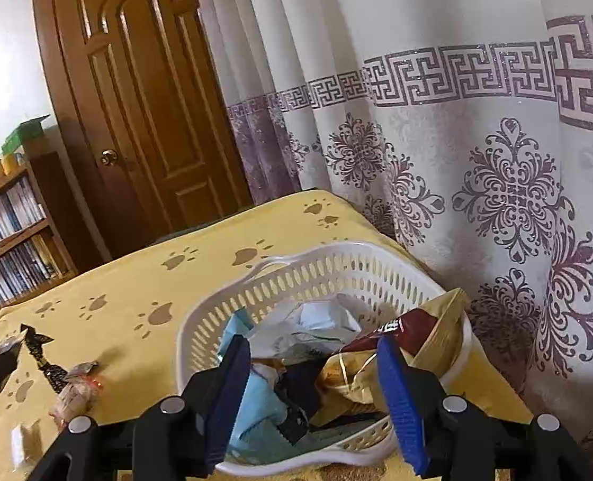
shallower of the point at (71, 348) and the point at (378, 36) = The point at (378, 36).
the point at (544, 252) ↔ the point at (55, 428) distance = 54 cm.
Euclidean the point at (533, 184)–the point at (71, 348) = 58 cm.
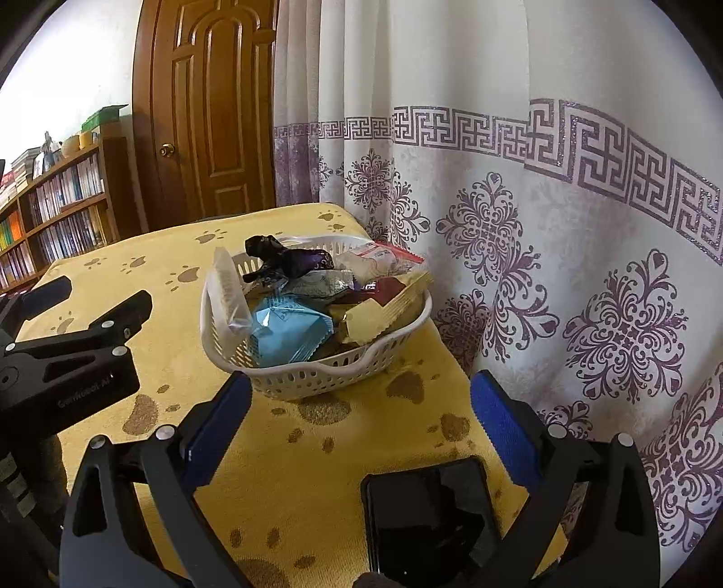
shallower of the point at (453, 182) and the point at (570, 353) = The point at (570, 353).
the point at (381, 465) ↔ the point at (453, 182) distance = 30 cm.
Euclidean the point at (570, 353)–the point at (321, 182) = 73 cm.
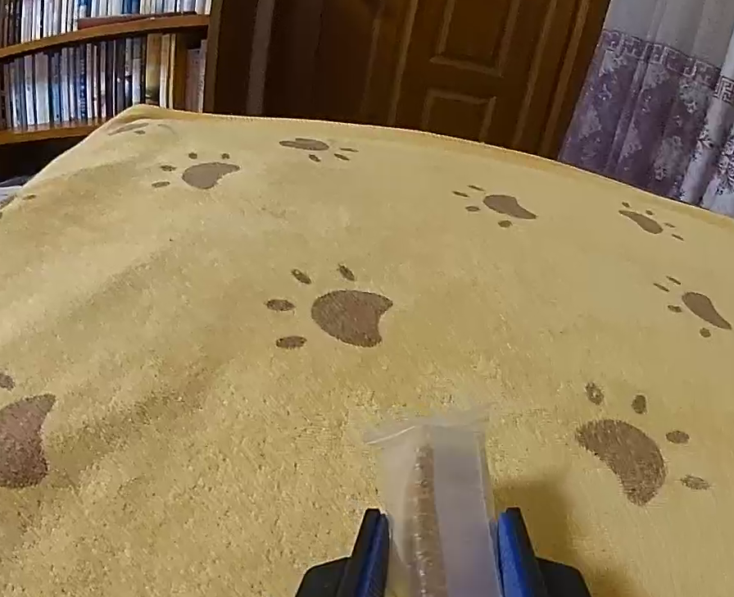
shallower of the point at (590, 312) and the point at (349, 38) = The point at (590, 312).
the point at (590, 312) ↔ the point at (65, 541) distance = 28 cm.
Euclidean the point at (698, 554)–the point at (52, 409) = 26 cm.
